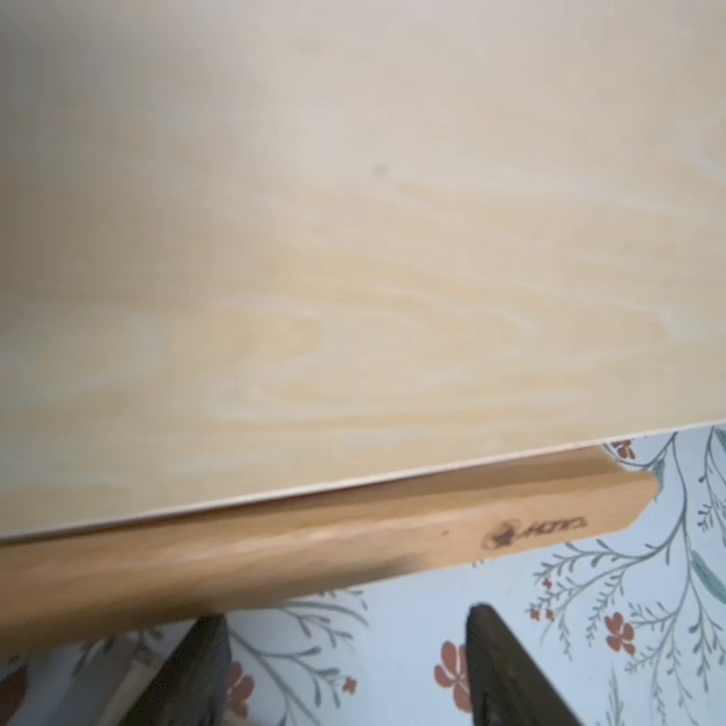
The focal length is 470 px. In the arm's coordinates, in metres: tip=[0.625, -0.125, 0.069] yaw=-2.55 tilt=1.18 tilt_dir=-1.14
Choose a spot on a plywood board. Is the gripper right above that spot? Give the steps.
Plywood board: pixel (134, 236)
Spot straight below the gripper: (288, 665)
Error right in the image ~ -0.048 m
Error up in the image ~ 0.027 m
Image right, in the arm's axes = (cos(yaw), sin(yaw)) = (cos(-2.55), sin(-2.55)) = (-0.830, -0.558)
Image up, in the arm's axes = (-sin(yaw), cos(yaw)) = (0.558, -0.830)
Move = error right * image right + error up * image up = -0.048 * (-0.830, -0.558) + 0.027 * (0.558, -0.830) = (0.055, 0.004) m
Goal = tip + move = (0.625, -0.125) + (0.055, 0.004) = (0.680, -0.121) m
Length of the move = sqrt(0.055**2 + 0.004**2) = 0.055 m
Lined up (within 0.02 m)? 0.055 >= 0.02, so no
